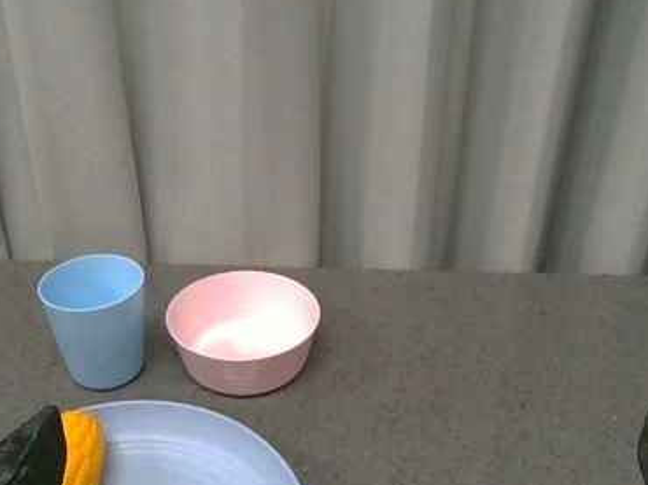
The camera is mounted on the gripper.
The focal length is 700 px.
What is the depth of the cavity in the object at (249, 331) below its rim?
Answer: Approximately 4.2cm
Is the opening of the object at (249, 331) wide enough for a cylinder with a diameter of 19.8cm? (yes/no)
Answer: No
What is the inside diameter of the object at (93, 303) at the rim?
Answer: Approximately 7.0cm
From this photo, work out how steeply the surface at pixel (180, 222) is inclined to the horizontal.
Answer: Approximately 87°
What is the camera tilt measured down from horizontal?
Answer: Approximately 28°
